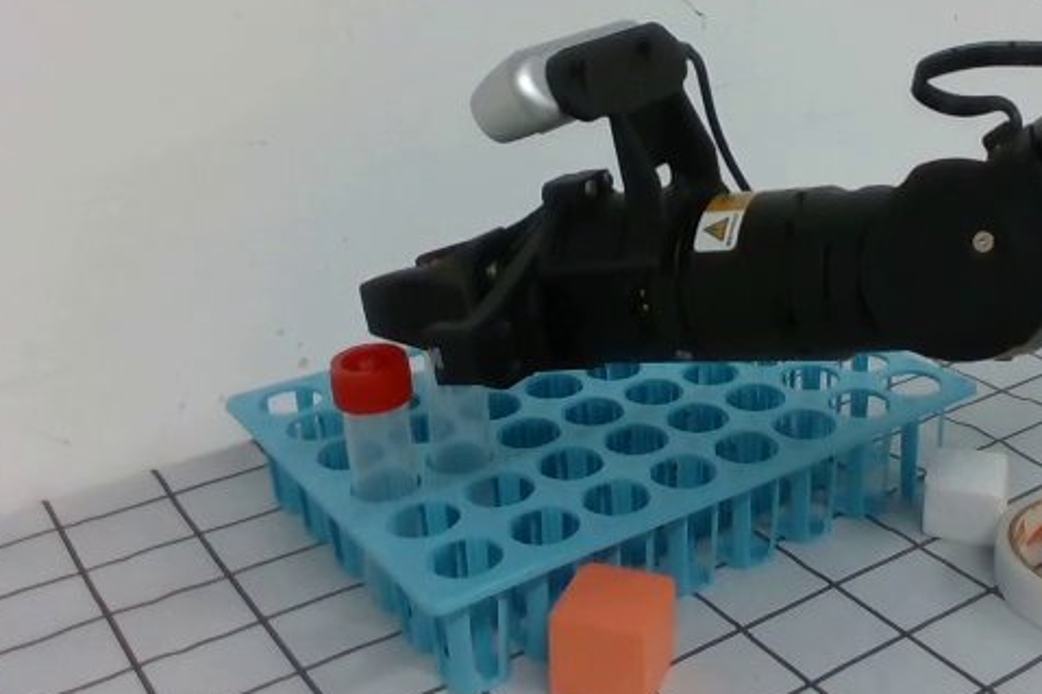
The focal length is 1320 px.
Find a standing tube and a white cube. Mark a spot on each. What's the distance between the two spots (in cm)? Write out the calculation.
Standing tube: at (373, 412), depth ≈ 49.7 cm
White cube: at (964, 494), depth ≈ 58.6 cm
Offset across the image ≈ 24.5 cm
Depth offset = 58.6 - 49.7 = 8.9 cm
Total distance = √(offset across the image² + depth offset²) = √(24.5² + 8.9²) = 26.1 cm
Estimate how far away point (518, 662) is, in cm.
50.6
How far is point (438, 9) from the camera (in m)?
0.672
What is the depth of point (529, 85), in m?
0.426
